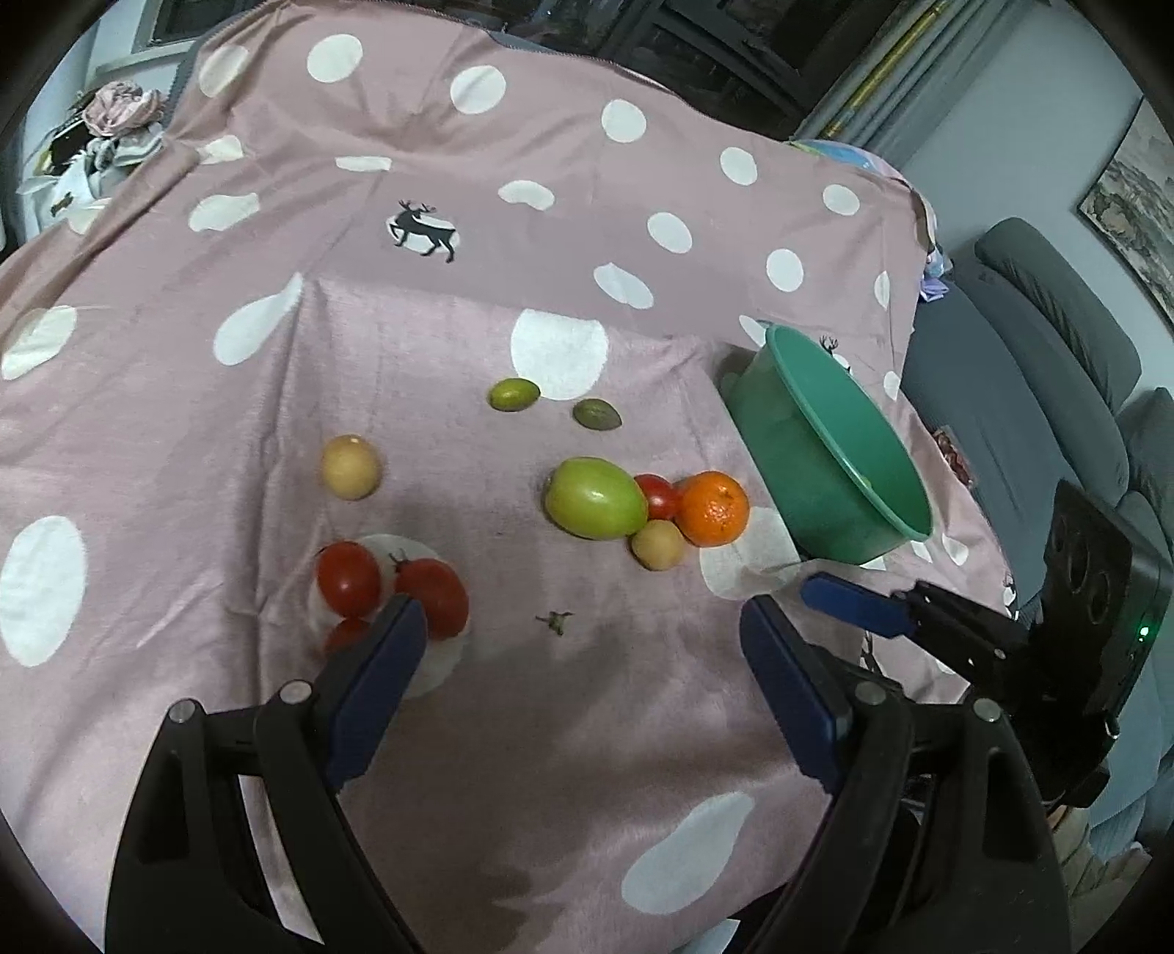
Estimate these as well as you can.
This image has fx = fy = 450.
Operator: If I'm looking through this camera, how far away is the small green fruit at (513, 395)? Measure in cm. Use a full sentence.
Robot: Relative to the camera, the small green fruit at (513, 395) sits at a depth of 25.0 centimetres.
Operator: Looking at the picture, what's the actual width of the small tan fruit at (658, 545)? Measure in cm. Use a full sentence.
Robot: Edge to edge, the small tan fruit at (658, 545) spans 2.6 centimetres.
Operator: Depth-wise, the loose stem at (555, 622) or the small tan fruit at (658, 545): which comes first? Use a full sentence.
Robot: In the depth comparison of the loose stem at (555, 622) and the small tan fruit at (658, 545), the closer one is the loose stem.
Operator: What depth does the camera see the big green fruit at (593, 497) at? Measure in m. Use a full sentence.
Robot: The range from the camera to the big green fruit at (593, 497) is 0.208 metres.
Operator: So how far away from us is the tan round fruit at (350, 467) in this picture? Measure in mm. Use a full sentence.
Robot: From the viewpoint of this photo, the tan round fruit at (350, 467) is 169 millimetres away.
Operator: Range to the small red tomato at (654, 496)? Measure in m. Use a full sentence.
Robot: The camera sees the small red tomato at (654, 496) at a depth of 0.240 metres.
